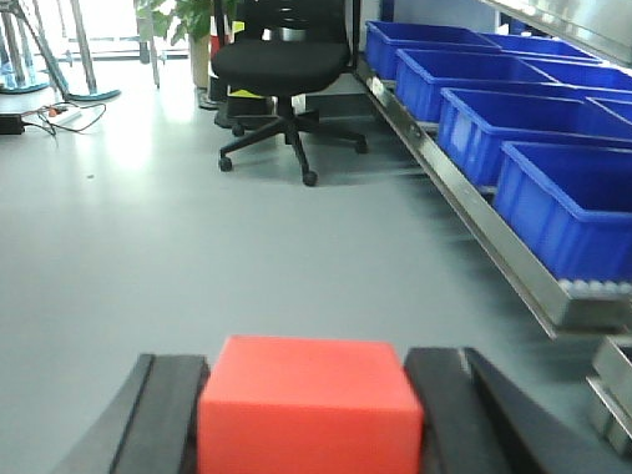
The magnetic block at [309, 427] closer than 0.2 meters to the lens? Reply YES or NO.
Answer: YES.
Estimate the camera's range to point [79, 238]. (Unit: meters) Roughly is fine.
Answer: 2.1 meters.
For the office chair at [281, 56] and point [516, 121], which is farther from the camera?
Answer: The office chair at [281, 56].
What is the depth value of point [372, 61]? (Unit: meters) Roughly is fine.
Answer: 2.6 meters.
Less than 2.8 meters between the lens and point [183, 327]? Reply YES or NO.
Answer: YES.
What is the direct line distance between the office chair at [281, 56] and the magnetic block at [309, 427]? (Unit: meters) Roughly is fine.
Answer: 2.4 meters.
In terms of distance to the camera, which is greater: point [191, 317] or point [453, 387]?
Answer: Point [191, 317].
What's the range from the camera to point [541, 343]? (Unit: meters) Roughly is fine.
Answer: 1.6 meters.
